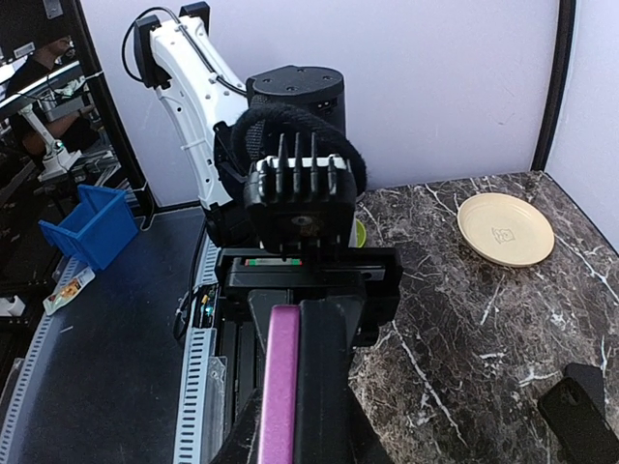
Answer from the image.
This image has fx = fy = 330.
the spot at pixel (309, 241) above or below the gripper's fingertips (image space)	above
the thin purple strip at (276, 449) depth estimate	5.8 cm
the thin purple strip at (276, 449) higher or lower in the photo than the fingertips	lower
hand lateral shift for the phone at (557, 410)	right 32.9 cm
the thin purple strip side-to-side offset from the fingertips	left 0.5 cm
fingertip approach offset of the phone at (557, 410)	10.7 cm
